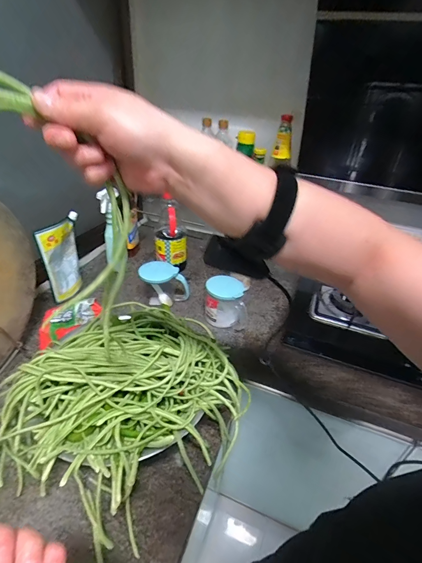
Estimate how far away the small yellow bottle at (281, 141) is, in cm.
87.9
